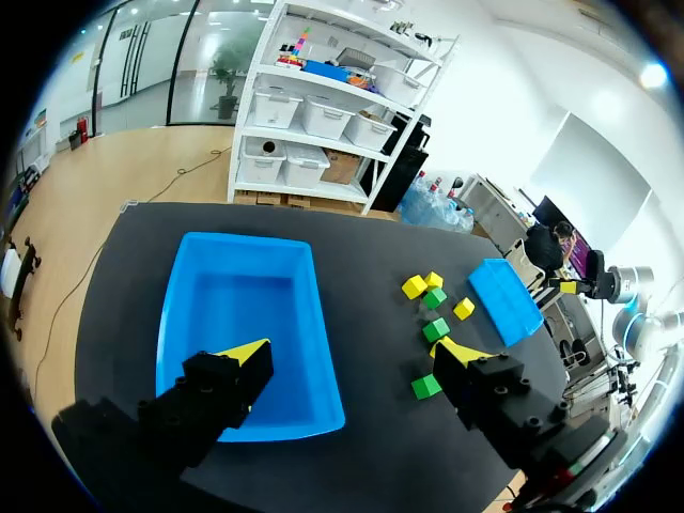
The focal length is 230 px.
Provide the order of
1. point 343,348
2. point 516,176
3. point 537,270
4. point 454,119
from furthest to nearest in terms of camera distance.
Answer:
point 516,176 → point 454,119 → point 537,270 → point 343,348

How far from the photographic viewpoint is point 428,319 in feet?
1.286

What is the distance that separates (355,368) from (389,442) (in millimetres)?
118

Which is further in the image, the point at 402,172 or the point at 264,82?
the point at 402,172

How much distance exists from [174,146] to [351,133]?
74.12 inches

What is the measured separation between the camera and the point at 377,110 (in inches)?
64.76

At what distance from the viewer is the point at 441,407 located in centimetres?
27.7

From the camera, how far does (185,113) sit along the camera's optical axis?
1.838 m

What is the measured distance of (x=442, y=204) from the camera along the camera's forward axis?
1.816 m

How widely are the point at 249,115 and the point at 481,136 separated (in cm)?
235.0

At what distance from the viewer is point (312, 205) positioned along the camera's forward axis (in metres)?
1.733

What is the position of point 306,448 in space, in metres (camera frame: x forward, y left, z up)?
(0.183, 0.052, -0.209)

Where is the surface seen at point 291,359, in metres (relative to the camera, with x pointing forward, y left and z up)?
(0.252, 0.075, -0.121)

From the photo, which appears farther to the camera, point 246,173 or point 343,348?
point 246,173

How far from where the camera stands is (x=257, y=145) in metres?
1.244

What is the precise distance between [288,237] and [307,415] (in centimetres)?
28.8

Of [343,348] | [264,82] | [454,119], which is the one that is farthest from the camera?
[454,119]

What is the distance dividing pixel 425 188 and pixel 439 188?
1.244ft

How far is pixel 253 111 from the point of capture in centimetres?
114.0

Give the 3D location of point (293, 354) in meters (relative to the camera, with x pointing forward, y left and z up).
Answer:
(0.257, 0.074, -0.116)

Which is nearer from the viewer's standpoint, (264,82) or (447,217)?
(264,82)

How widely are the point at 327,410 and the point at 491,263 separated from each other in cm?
53.0

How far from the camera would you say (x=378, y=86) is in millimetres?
1203
